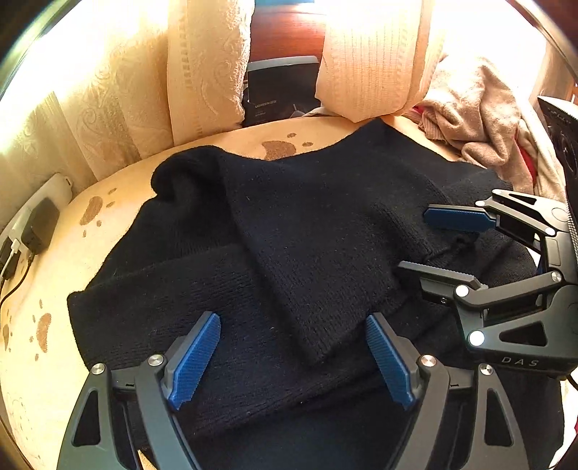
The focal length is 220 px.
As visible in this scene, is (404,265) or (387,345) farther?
(404,265)

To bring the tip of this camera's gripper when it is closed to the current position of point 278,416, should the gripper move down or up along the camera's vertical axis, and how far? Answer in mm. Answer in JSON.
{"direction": "down", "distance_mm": 43}

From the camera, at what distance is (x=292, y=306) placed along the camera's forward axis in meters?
0.105

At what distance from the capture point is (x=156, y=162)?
21.2 centimetres

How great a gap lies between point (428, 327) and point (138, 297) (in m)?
0.171

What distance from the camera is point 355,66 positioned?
18.2cm

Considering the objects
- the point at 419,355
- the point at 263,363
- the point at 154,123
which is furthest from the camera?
the point at 154,123

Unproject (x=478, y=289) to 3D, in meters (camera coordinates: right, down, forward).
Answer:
(0.093, 0.018, 0.081)

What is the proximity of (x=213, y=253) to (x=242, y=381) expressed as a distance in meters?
0.072

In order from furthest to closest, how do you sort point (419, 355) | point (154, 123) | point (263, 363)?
point (154, 123)
point (263, 363)
point (419, 355)

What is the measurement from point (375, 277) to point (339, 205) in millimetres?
54

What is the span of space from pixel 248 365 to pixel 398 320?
8.3 centimetres

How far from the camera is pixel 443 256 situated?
0.407ft

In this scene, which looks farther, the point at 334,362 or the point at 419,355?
the point at 334,362

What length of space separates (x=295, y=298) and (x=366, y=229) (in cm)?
6.3

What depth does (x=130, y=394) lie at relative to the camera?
5.1cm

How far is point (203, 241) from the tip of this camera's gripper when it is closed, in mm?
70

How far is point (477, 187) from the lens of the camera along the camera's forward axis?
0.146m

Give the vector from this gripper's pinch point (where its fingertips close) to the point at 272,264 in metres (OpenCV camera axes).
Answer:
(-0.009, -0.028, -0.014)

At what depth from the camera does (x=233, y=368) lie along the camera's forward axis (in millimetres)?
93

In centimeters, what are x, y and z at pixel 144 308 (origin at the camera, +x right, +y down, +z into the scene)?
(-8.4, 3.2, 10.4)

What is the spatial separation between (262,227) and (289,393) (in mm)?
91

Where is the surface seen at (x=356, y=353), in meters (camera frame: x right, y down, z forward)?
(0.032, 0.050, 0.099)

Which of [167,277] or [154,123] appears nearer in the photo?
[167,277]

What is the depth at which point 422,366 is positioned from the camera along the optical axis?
0.201ft

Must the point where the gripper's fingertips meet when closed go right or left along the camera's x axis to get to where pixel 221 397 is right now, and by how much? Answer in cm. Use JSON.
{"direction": "left", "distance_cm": 3.2}

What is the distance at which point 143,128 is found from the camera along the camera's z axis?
0.180 m
